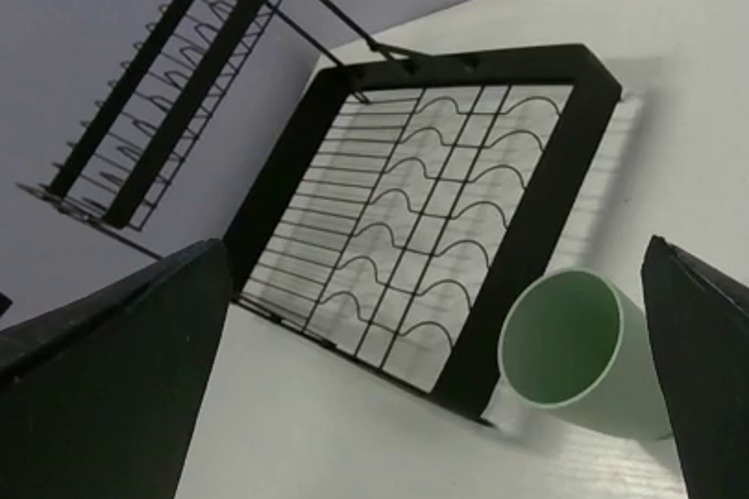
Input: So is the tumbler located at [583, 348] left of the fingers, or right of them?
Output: right
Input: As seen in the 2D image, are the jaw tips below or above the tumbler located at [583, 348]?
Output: above
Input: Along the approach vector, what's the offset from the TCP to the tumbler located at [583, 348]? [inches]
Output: 4.5 inches
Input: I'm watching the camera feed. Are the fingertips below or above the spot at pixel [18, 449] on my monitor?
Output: above
